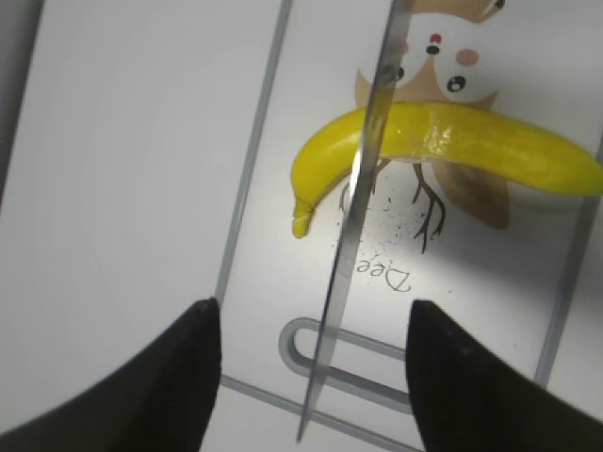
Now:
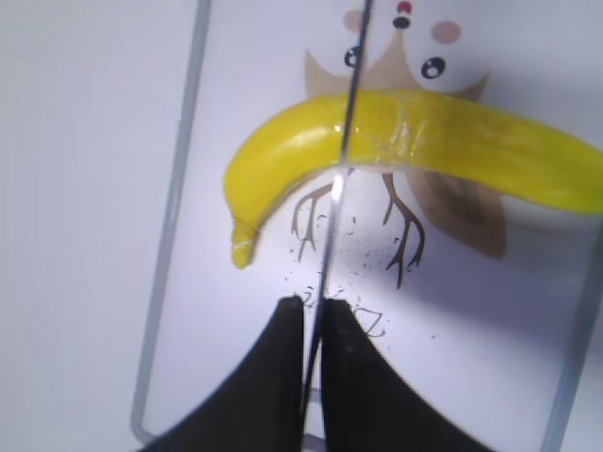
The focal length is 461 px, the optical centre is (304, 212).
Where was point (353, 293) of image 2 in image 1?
[387, 257]
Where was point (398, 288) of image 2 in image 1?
[422, 253]
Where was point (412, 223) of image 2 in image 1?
[435, 202]
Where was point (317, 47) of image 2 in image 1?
[365, 65]
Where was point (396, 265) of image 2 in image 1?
[421, 235]
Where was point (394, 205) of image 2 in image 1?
[421, 188]
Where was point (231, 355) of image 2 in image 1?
[288, 305]
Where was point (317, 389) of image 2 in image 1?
moved
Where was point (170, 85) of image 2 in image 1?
[245, 91]
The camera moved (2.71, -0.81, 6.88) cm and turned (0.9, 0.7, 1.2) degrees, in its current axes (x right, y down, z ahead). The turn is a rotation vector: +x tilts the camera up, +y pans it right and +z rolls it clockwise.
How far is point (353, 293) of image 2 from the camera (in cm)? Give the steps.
In image 1: (387, 257)
Lens distortion: small
Without the rotation = (387, 257) rotated by (-0.9, -0.7, -1.2) degrees = (382, 263)
Shift in y = 263 − 293 = -30 px
Pixels from centre = 263 − 212 = 51 px
Depth = (focal length × move down − pixels from centre × move ahead) / shift = (461 × (-0.81) − 51 × 6.88) / (-30) = (-373.41 − 350.88) / (-30) = -724.29 / (-30) = 24.1 cm
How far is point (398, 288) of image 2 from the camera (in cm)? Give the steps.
In image 1: (422, 253)
Lens distortion: small
Without the rotation = (422, 253) rotated by (-0.9, -0.7, -1.2) degrees = (417, 258)
Shift in y = 258 − 288 = -30 px
Pixels from centre = 258 − 212 = 46 px
Depth = (focal length × move down − pixels from centre × move ahead) / shift = (461 × (-0.81) − 46 × 6.88) / (-30) = (-373.41 − 316.48) / (-30) = -689.89 / (-30) = 23.0 cm
